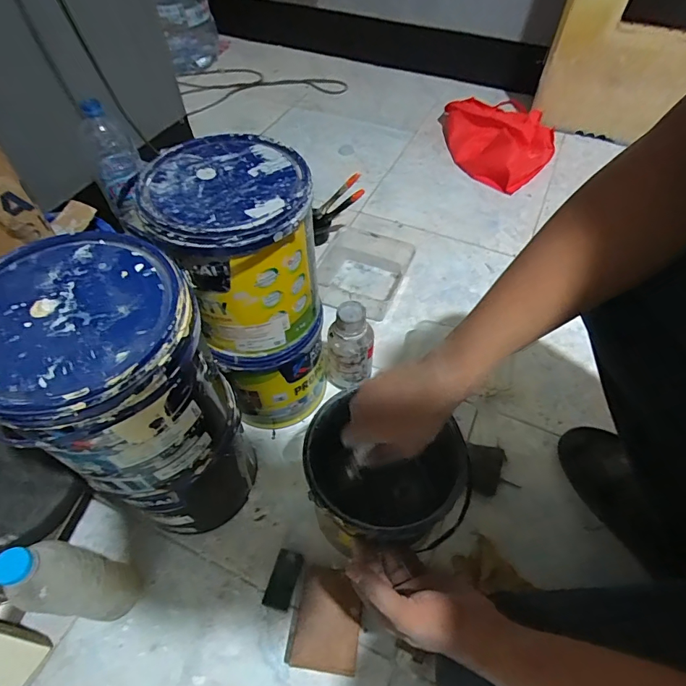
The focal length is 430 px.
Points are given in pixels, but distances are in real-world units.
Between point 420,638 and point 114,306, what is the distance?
389 mm

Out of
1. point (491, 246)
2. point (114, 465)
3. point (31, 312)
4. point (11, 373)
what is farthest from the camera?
point (491, 246)

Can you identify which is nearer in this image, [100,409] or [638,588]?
[100,409]

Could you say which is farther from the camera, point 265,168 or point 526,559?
point 526,559

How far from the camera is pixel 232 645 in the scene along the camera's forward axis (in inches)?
21.22

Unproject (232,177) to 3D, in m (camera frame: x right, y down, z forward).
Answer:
(-0.117, -0.175, 0.464)

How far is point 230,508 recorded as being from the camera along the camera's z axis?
0.64 metres

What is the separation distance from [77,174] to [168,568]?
2.548 ft

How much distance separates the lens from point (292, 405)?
68.0 cm

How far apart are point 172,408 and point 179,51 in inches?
63.83

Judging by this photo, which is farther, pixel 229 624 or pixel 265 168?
pixel 229 624

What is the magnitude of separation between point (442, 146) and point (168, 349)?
45.47 inches

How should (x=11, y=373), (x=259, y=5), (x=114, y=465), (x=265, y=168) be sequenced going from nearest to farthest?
1. (x=11, y=373)
2. (x=114, y=465)
3. (x=265, y=168)
4. (x=259, y=5)

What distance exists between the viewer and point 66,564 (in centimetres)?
43.2

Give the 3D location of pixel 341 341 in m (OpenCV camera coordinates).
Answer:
(-0.001, -0.001, 0.667)

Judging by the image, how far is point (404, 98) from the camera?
1428 millimetres

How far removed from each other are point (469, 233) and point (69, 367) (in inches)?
35.53

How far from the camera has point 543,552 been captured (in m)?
0.60

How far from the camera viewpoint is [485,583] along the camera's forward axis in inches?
21.69

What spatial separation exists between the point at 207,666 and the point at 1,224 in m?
0.59

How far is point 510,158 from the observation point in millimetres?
1079

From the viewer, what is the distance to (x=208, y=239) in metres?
0.41

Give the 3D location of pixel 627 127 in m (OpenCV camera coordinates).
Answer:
(0.806, -0.608, 1.232)
